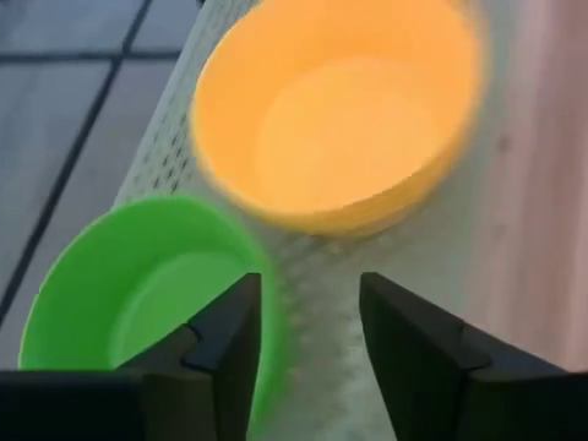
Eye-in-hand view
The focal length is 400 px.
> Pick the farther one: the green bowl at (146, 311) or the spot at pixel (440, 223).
The spot at pixel (440, 223).
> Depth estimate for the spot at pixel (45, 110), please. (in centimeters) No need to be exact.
194 cm.
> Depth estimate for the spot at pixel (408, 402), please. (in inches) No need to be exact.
3 in.
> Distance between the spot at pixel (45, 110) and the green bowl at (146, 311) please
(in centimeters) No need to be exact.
217 cm.
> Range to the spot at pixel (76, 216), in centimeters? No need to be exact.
161 cm.
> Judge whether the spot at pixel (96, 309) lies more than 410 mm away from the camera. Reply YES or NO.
NO.
